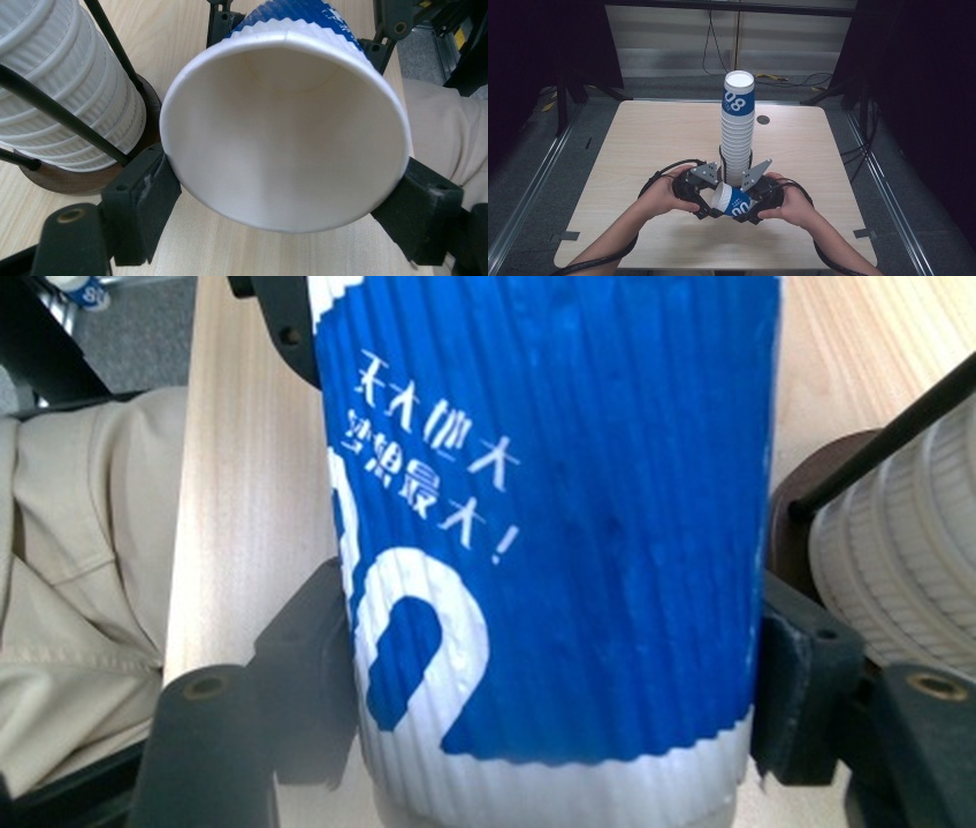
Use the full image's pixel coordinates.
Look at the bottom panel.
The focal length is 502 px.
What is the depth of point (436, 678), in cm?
6.3
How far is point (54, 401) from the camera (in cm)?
42.5
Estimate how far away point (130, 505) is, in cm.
27.0
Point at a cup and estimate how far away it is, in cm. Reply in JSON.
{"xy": [551, 507], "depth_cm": 5.5}
